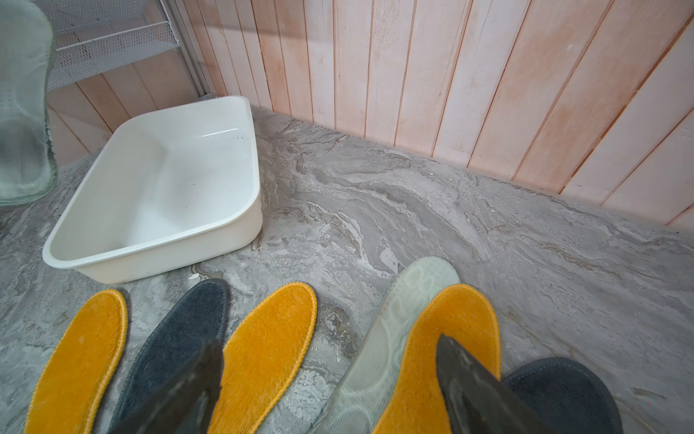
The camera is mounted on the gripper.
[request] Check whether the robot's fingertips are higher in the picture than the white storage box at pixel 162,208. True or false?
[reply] False.
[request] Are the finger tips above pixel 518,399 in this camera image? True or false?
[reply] True.
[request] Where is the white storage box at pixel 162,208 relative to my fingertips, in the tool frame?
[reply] Left by 0.282 m / down by 0.082 m / forward by 0.294 m.
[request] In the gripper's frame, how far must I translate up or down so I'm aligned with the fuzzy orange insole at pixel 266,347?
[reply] Down by 0.137 m.
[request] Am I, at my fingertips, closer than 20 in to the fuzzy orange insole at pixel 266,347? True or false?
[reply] True.
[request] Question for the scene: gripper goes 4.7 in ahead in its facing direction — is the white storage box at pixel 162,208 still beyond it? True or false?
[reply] True.
